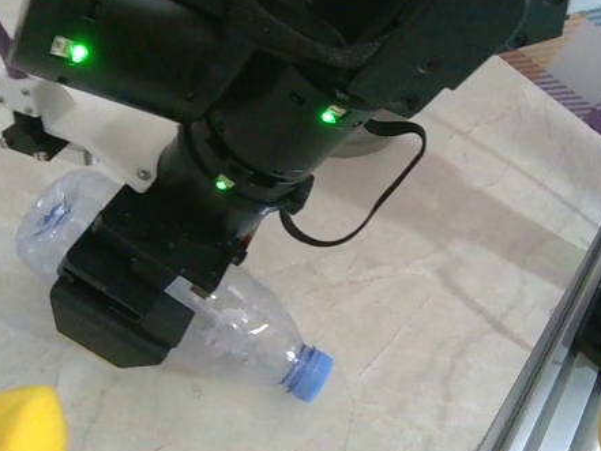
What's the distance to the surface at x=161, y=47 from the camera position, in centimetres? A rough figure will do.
16 centimetres
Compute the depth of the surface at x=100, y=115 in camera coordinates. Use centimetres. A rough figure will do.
24 centimetres
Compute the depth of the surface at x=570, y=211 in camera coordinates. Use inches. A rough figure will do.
22 inches
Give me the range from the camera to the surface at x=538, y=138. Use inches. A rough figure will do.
24 inches
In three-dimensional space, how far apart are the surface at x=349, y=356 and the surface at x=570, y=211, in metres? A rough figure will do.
0.32 metres
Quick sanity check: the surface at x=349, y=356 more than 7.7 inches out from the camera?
yes
